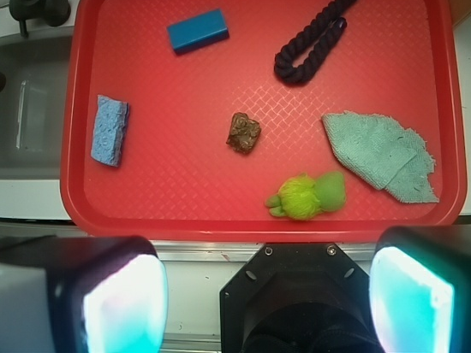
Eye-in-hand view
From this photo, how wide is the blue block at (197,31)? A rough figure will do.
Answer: 3 cm wide.
